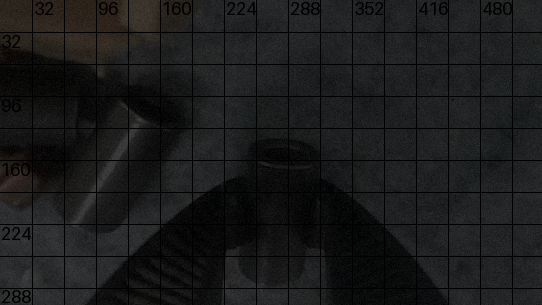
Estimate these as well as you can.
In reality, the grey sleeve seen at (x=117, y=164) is 1.7 cm wide.
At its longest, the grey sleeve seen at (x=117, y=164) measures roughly 3.7 cm.
